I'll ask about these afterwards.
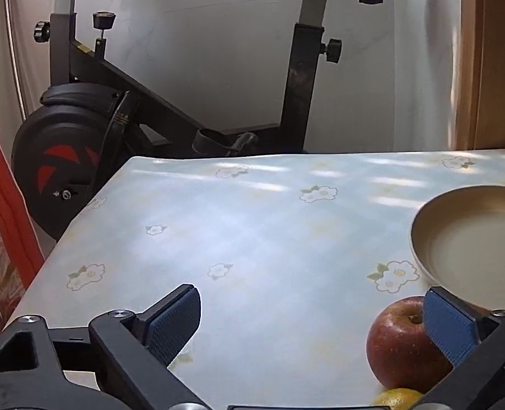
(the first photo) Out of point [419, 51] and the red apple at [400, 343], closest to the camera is the red apple at [400, 343].
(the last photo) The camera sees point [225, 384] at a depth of 11.3 in.
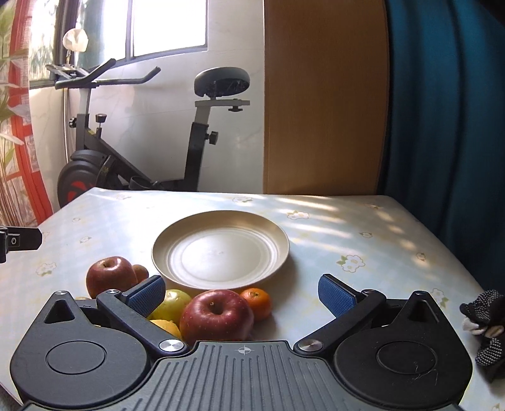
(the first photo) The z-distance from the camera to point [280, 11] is 41.5 in.
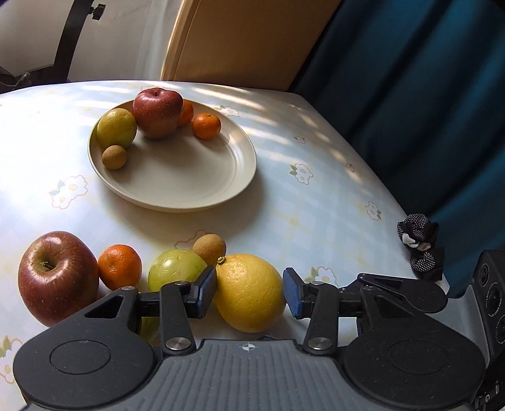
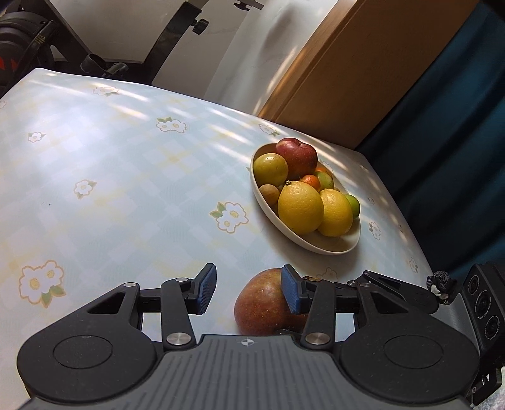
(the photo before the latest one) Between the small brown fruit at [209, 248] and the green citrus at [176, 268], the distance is 1.7 in.
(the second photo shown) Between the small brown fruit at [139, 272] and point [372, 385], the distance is 11.6 in.
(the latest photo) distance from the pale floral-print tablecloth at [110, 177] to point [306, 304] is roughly 8.7 in
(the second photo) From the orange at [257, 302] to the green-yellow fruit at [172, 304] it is 3.4 in.
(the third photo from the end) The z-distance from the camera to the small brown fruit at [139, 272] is 11.1 in.
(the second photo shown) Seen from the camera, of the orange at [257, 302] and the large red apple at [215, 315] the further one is the orange.
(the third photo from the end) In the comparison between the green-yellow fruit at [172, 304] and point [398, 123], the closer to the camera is the green-yellow fruit at [172, 304].
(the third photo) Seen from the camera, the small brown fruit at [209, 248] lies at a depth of 7.6 in.
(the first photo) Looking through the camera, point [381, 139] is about 47.4 in away.
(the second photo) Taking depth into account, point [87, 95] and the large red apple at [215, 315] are 42.9 in apart.
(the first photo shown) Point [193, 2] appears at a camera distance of 42.0 in.
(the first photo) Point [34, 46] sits 44.6 in from the camera.
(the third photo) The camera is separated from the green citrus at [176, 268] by 6.1 in.
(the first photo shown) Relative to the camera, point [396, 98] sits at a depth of 44.1 in.
